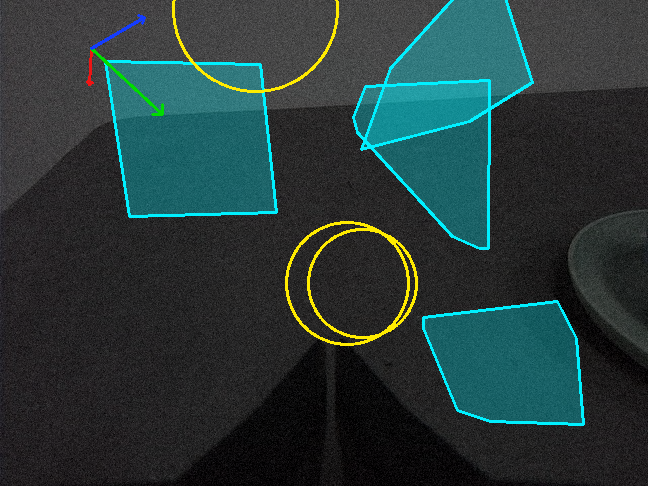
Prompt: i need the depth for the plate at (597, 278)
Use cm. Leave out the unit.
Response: 32.2

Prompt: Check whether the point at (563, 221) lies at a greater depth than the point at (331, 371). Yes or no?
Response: Yes.

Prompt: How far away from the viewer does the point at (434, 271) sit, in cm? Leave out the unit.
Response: 34.4

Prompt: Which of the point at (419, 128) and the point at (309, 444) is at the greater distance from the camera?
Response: point at (419, 128)

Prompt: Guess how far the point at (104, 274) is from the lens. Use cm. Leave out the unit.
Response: 35.5

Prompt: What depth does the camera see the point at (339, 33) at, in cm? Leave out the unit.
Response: 64.2

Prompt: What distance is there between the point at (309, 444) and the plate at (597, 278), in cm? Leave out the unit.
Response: 30.0

